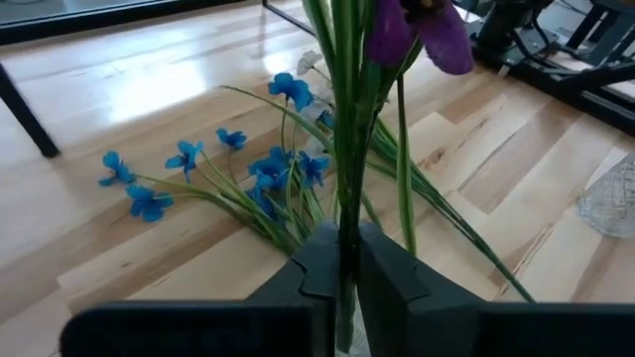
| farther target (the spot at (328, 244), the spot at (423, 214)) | the spot at (423, 214) |
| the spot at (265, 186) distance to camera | 0.26 m |
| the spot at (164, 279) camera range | 0.23 m |
